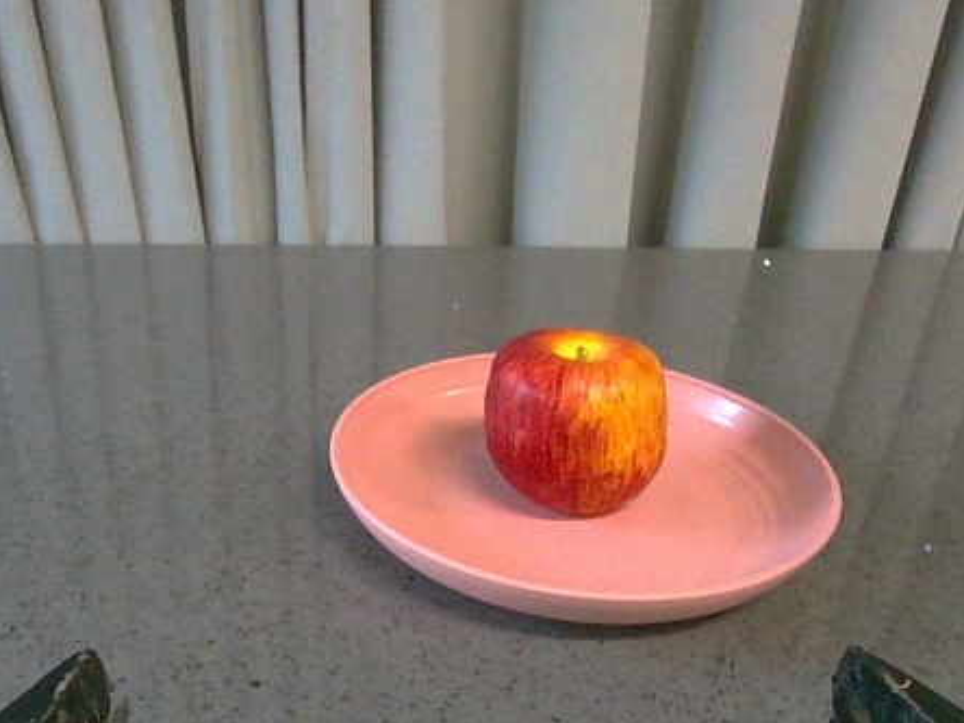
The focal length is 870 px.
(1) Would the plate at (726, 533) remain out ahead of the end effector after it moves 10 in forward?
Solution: no
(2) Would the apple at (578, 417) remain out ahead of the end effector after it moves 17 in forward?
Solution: no
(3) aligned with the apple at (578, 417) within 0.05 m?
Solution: no
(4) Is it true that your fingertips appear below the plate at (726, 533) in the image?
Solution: yes
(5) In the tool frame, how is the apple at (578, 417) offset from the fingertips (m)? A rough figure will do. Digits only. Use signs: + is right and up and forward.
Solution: (0.06, -0.06, 0.20)
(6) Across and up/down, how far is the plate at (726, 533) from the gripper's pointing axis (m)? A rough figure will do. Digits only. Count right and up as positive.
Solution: (0.12, -0.11)
